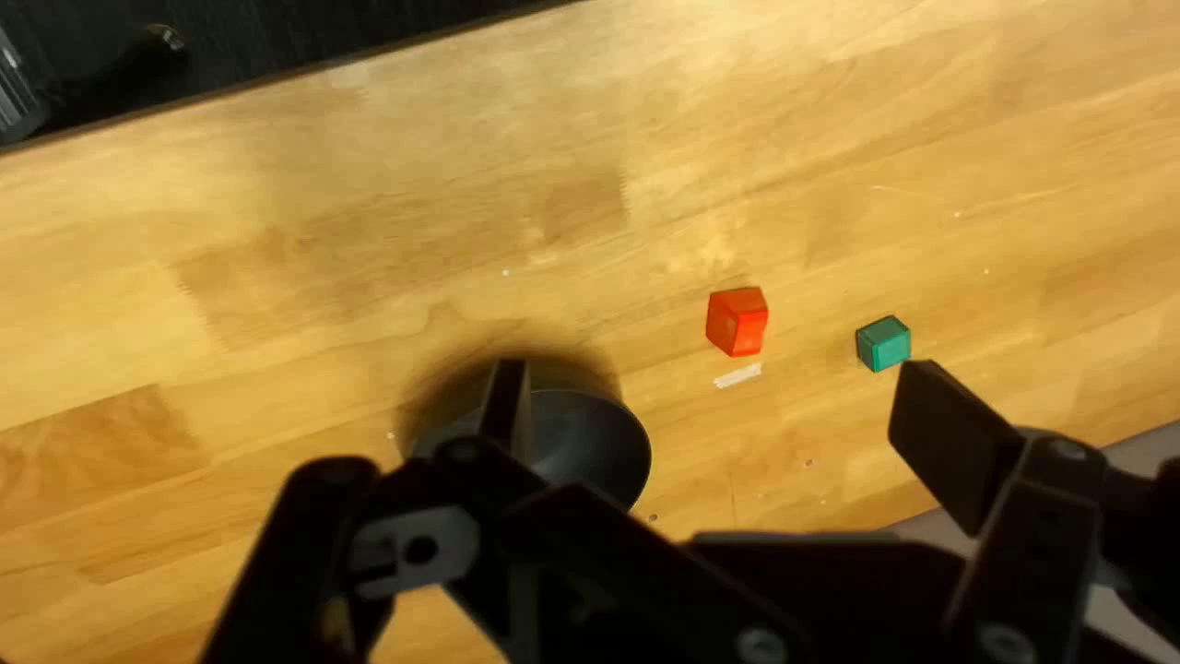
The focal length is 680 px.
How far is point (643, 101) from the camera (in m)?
0.403
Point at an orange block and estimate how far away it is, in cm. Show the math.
Pixel: (735, 321)
Edge pixels: (736, 290), (736, 356)
Size in the image = 356 - 290 = 66 px
True size ≈ 4.8 cm
Distance = focal length × true size / size in the image = 680 × 4.8 / 66 = 49.5 cm
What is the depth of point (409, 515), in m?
0.110
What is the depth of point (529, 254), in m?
0.439
